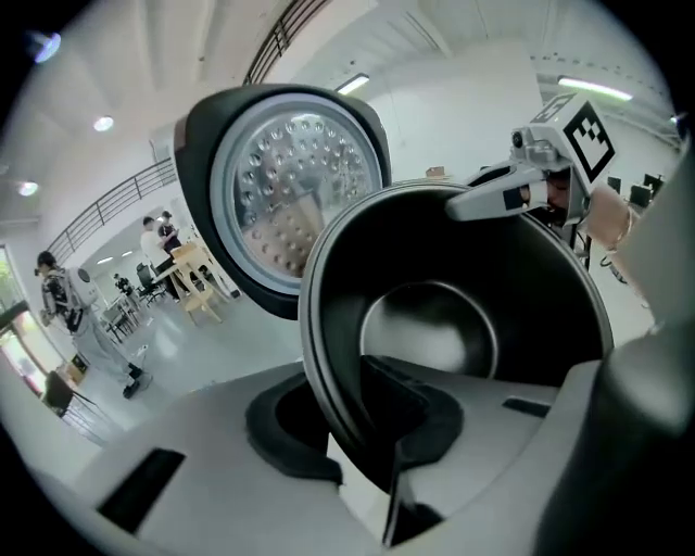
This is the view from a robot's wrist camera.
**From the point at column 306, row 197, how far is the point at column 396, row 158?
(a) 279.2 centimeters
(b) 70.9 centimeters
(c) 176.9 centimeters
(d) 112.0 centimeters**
(a) 279.2 centimeters

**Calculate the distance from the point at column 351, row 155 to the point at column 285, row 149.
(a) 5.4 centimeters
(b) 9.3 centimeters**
(b) 9.3 centimeters

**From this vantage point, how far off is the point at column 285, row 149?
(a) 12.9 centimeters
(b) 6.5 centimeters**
(a) 12.9 centimeters

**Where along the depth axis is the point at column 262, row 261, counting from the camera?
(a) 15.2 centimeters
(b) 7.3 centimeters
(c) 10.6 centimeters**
(a) 15.2 centimeters

